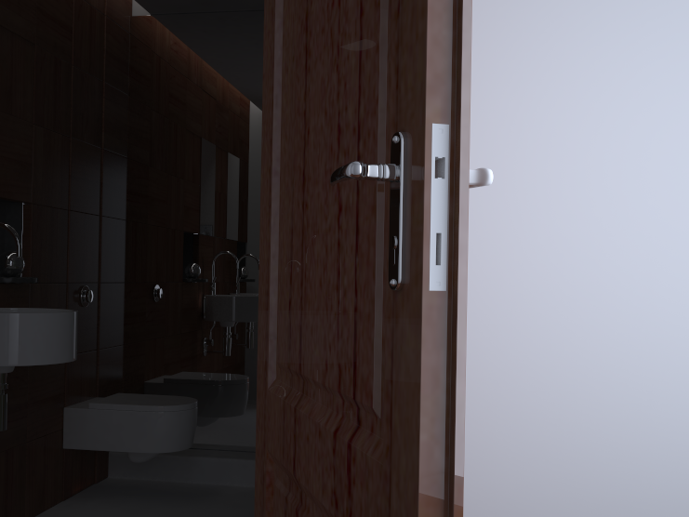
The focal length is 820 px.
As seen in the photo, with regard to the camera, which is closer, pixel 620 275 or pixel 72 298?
pixel 620 275

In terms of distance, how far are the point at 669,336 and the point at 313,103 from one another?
2.20 ft

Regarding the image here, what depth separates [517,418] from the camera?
4.31ft

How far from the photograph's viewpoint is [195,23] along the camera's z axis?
13.6 ft

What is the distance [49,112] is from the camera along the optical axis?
338cm

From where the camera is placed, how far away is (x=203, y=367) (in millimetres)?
4088

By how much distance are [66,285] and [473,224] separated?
263 centimetres

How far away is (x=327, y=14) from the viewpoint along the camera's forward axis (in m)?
0.98

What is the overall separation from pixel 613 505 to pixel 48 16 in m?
2.98

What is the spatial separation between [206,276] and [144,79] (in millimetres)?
1056

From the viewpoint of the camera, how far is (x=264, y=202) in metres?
1.29

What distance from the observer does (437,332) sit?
677 millimetres

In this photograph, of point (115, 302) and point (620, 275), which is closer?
point (620, 275)

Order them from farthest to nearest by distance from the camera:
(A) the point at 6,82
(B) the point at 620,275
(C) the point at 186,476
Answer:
(C) the point at 186,476 → (A) the point at 6,82 → (B) the point at 620,275

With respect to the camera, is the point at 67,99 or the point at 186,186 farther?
the point at 186,186

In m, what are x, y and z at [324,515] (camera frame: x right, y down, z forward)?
(-0.02, 0.30, 0.96)

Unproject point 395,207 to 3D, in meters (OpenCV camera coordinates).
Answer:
(0.04, -0.04, 0.72)

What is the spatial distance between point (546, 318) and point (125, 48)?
335 centimetres

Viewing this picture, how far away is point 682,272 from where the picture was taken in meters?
1.29

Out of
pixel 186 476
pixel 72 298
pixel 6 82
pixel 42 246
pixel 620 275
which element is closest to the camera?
pixel 620 275

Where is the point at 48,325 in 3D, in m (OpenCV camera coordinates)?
(-0.95, 0.22, 2.61)

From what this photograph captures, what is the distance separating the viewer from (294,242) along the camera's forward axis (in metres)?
1.11

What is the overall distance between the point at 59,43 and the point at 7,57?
1.43 feet
